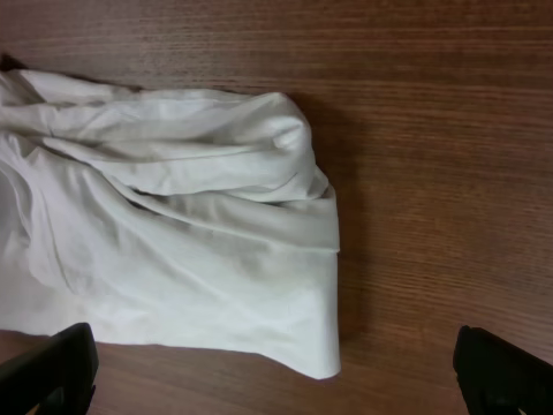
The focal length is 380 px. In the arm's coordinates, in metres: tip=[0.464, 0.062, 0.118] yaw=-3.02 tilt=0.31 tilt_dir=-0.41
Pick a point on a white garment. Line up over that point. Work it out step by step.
White garment: at (127, 208)
Going straight down, the gripper lands at: (344, 209)
Error right in the picture ≈ -0.134 m
Error up in the picture ≈ -0.006 m
Picture right, in the arm's axes = (cos(yaw), sin(yaw)) = (cos(-3.02), sin(-3.02)) = (-0.993, -0.121)
Picture up, in the arm's axes = (-sin(yaw), cos(yaw)) = (0.121, -0.993)
Move = error right * picture right + error up * picture up = -0.134 * (-0.993, -0.121) + (-0.006) * (0.121, -0.993) = (0.132, 0.022) m
Goal = tip + move = (0.464, 0.062) + (0.132, 0.022) = (0.596, 0.084) m
Length of the move = sqrt(0.132^2 + 0.022^2) = 0.134 m
Lined up already (within 0.02 m)? 0.134 >= 0.02, so no
